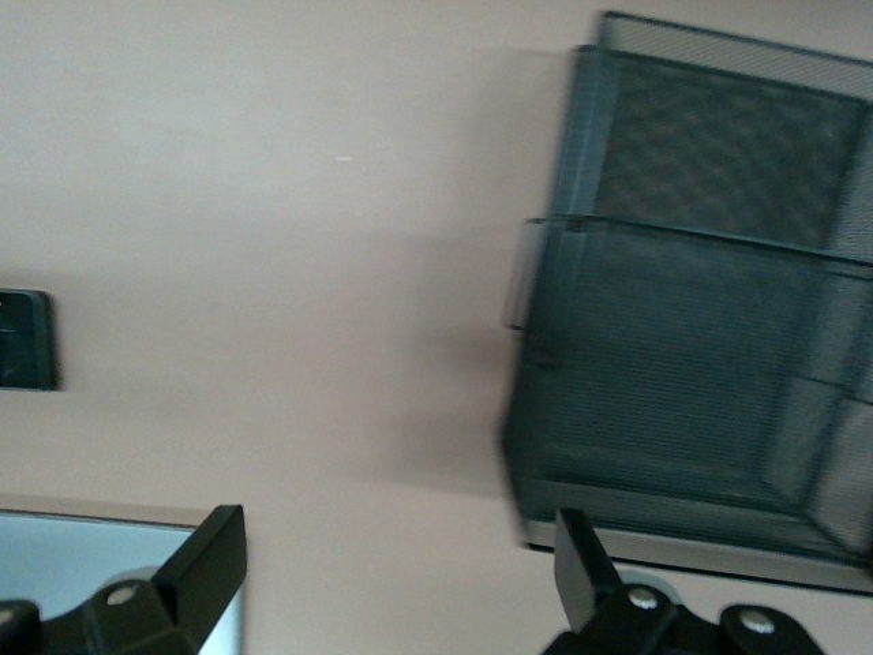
The planar move that aligns the end effector with the basket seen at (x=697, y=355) is 8.9 inches to the right and 0.3 inches up.
The distance from the fingertips to the black phone is 17.3 inches.
The axial distance from the jaws to the basket is 10.7 inches.
